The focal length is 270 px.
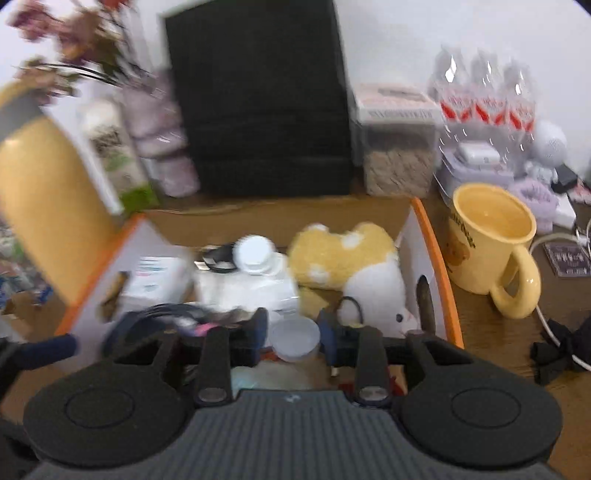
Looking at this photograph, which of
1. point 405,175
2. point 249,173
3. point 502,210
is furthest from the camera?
point 249,173

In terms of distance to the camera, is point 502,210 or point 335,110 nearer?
point 502,210

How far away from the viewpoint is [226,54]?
29.0cm

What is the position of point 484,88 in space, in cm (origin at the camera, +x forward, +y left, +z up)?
(29.2, -28.9, 24.2)

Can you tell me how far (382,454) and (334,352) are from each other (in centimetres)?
5.2

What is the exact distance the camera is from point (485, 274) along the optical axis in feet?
0.71

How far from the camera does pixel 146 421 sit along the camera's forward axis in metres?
0.04

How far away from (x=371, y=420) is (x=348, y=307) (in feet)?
0.54

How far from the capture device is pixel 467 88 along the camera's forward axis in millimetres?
303

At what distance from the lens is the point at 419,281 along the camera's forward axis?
0.22 metres

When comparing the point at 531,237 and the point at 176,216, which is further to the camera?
the point at 176,216

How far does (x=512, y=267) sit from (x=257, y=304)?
240 mm

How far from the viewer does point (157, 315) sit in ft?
0.75

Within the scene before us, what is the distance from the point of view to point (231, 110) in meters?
0.35

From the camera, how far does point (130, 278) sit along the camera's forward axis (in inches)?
10.95

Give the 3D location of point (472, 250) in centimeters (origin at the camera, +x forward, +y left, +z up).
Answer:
(21.4, -16.1, -0.3)

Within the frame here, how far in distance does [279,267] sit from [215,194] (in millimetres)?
241

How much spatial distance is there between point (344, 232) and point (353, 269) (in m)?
0.06

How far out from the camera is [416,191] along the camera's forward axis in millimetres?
358

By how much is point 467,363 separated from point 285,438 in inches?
2.25

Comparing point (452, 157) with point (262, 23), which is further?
point (452, 157)

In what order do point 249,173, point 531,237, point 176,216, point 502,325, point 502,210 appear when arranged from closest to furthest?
point 531,237 < point 502,325 < point 502,210 < point 176,216 < point 249,173

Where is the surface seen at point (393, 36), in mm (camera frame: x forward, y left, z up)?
(303, -148, 316)
